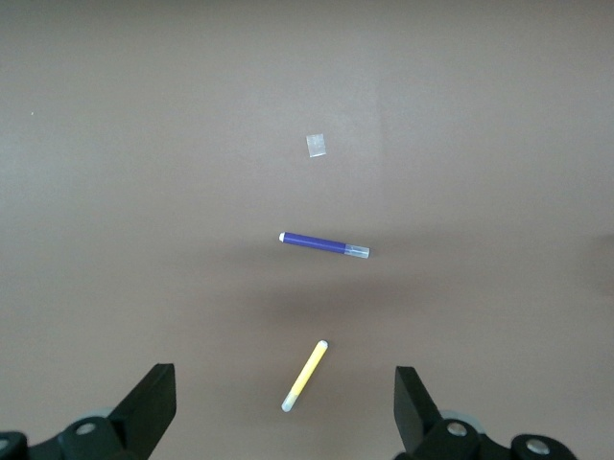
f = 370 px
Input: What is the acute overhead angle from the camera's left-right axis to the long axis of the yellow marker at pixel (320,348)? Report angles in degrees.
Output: Around 62 degrees.
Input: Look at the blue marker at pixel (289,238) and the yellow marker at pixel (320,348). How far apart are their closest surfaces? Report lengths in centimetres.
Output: Around 14 centimetres.
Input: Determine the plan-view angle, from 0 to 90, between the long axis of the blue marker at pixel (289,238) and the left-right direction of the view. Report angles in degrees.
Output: Around 11 degrees.
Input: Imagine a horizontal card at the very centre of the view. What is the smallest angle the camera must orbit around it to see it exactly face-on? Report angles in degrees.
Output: Around 10 degrees.
